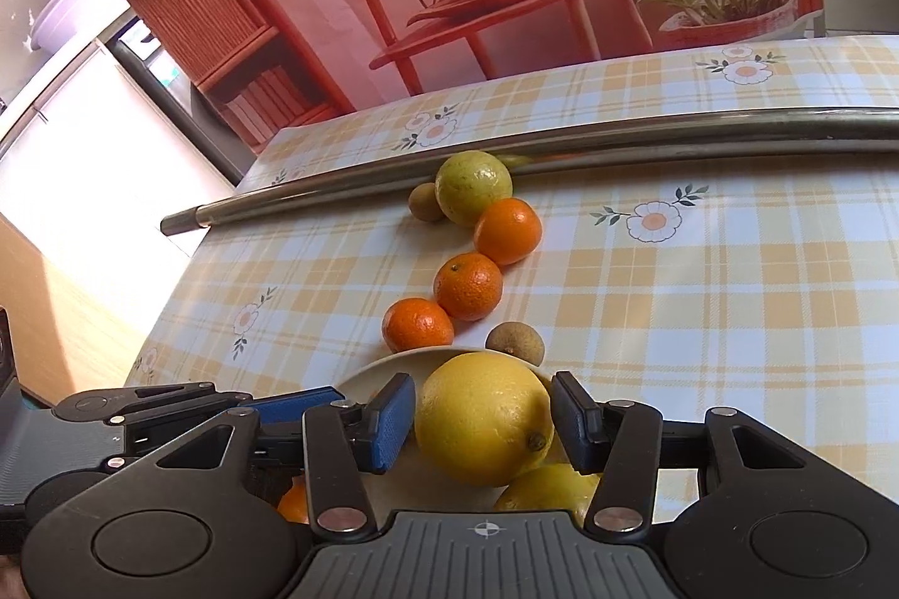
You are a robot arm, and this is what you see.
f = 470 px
With equal real widths, which would appear wider in the image: the small orange near (x=469, y=282) or the lemon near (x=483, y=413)?
the lemon

If the robot collected items in top-down order as shown in the photo, which of the lemon or the small orange near (x=469, y=282) would be collected earlier?
the small orange

